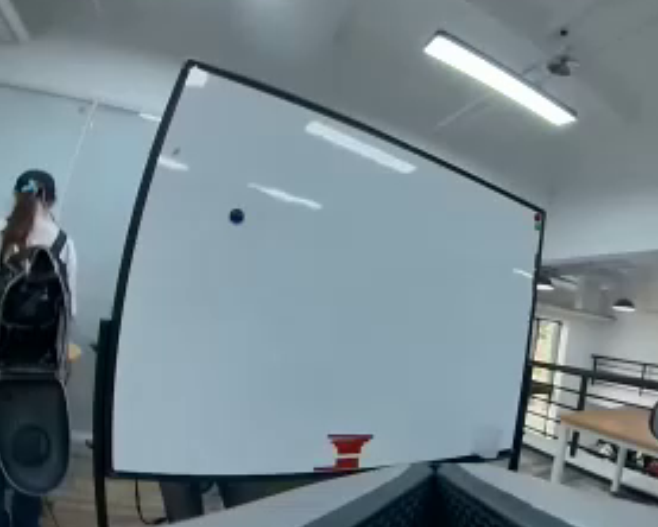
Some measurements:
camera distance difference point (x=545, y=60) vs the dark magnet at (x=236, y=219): 160.8 cm
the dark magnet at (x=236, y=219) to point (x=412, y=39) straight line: 264.9 cm
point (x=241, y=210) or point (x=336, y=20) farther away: point (x=336, y=20)
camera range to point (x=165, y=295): 73.0 cm
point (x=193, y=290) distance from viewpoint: 74.7 cm
